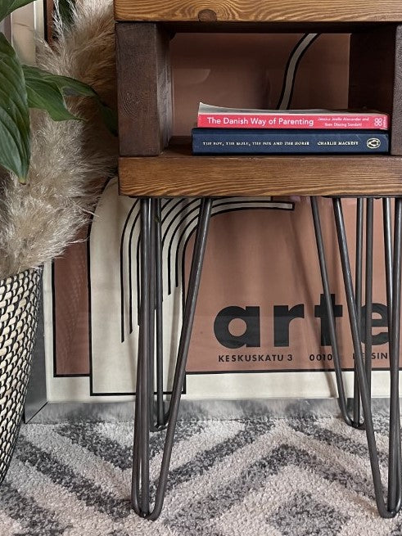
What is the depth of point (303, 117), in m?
0.925
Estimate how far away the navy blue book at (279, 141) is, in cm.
92.3
